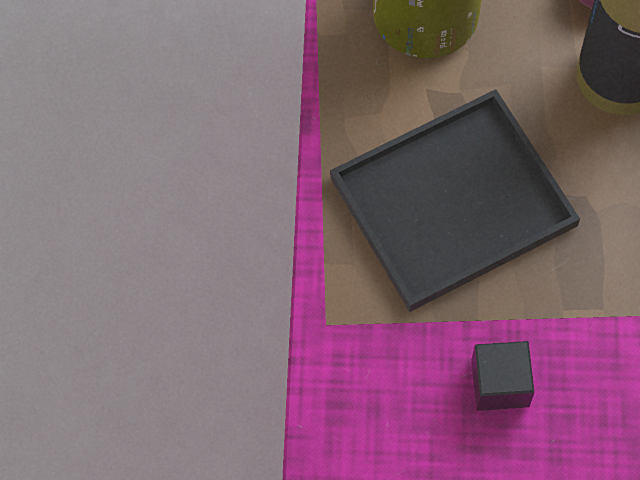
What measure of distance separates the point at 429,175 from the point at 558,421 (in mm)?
166

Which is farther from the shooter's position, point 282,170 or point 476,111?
point 282,170

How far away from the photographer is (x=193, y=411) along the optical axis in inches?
66.15

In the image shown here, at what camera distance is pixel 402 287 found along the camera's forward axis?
967 millimetres

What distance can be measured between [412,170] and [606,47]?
136 mm

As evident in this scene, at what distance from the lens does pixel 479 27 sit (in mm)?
1044

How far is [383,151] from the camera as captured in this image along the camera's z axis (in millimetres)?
1002

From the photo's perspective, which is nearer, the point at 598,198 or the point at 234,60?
the point at 598,198

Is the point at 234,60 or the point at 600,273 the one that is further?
the point at 234,60

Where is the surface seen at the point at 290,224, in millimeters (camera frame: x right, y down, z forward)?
(-31, -16, 1757)

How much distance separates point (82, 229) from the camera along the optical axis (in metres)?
1.76

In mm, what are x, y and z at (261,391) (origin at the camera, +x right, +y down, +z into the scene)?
(-59, 152, 1687)

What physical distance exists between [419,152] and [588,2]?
0.14 meters

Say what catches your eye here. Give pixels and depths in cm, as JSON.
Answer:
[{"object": "cube", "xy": [502, 375], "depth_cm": 92.6}]

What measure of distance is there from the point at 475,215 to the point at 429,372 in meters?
0.10

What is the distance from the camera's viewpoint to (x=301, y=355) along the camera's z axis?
96.4 centimetres

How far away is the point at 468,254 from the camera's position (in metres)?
0.98

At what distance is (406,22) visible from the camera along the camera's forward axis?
3.268ft
